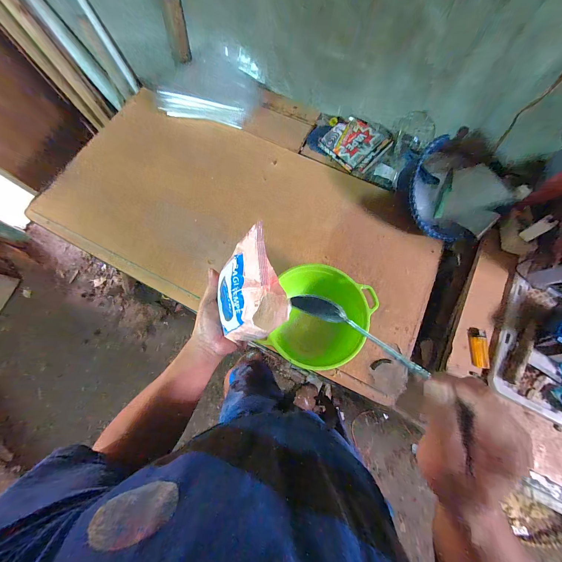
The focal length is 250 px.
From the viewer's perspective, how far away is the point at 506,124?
0.591 meters

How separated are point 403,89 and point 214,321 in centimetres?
73.4

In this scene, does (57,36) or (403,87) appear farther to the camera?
(57,36)

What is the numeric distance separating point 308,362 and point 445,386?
0.341m

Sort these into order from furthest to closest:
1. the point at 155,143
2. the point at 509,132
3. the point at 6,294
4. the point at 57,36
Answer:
the point at 6,294 > the point at 57,36 > the point at 155,143 > the point at 509,132

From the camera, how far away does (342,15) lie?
23.26 inches

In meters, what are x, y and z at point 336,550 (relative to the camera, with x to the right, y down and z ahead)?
(0.045, 0.221, 0.204)

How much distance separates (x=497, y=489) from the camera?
0.178 m

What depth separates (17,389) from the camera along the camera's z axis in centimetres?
132.5

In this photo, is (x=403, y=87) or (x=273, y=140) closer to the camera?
(x=403, y=87)

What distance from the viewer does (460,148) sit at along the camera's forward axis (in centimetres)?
67.0

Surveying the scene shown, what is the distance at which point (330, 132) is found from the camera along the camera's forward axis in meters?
0.745

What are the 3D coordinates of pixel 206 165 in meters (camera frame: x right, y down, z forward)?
(-0.214, -0.333, 0.714)

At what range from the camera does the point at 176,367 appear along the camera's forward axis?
377mm

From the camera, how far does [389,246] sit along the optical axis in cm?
65.0

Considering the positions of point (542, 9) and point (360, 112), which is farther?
point (360, 112)

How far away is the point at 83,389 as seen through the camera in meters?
1.384

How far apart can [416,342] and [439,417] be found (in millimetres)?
465

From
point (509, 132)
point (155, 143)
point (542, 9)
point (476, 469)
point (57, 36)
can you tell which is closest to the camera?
point (476, 469)

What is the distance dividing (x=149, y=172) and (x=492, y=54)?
2.738ft

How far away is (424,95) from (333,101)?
26.1 cm

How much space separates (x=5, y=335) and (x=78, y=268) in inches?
20.66

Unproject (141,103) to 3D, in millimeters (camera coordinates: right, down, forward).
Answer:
(-426, -544, 760)
